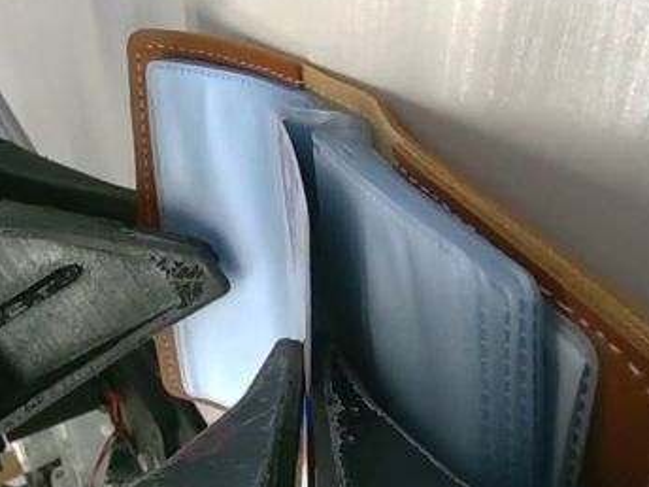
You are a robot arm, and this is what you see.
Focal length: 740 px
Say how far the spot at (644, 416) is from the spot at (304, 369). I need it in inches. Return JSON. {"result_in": 2.3}
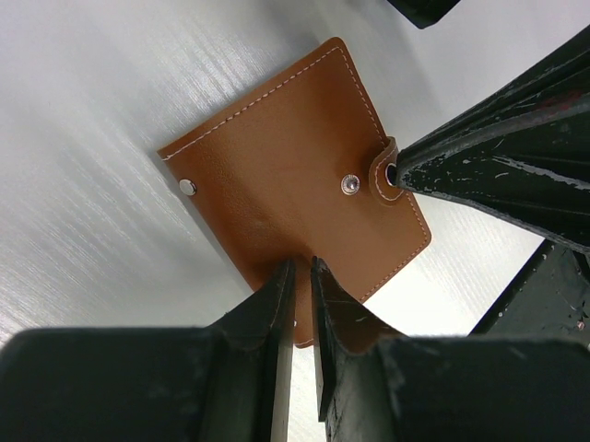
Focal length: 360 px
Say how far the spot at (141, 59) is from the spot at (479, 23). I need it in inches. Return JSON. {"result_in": 6.8}
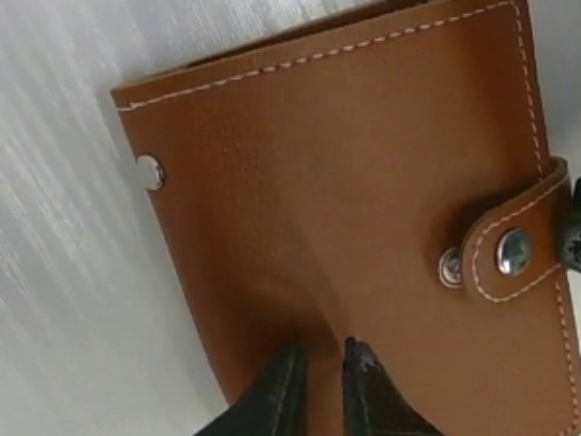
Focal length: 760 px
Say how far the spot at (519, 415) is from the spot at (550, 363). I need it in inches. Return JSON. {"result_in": 0.6}
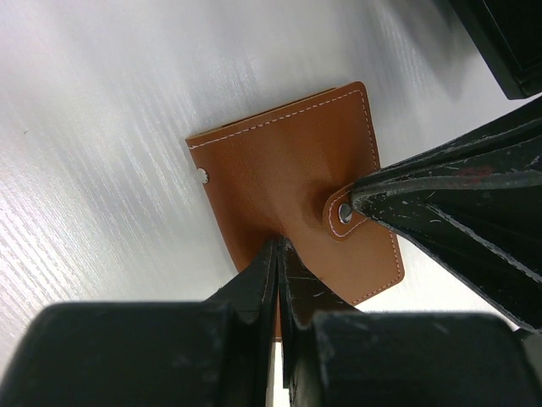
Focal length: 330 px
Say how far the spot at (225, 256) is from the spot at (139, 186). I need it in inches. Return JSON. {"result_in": 2.0}
